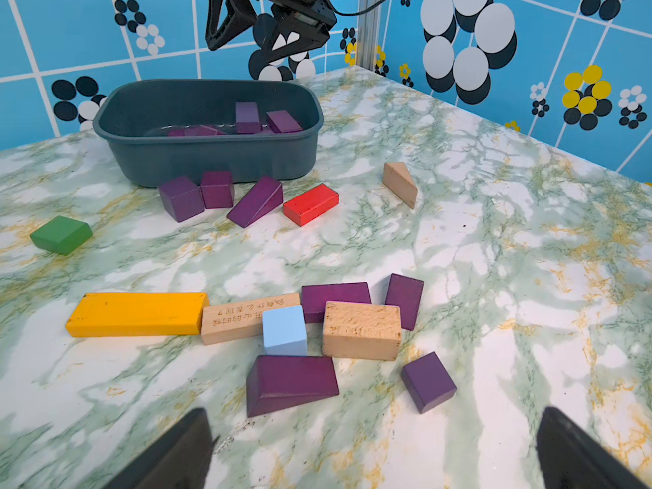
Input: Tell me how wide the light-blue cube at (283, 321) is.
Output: Roughly 30 mm
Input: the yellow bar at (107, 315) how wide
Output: Roughly 32 mm
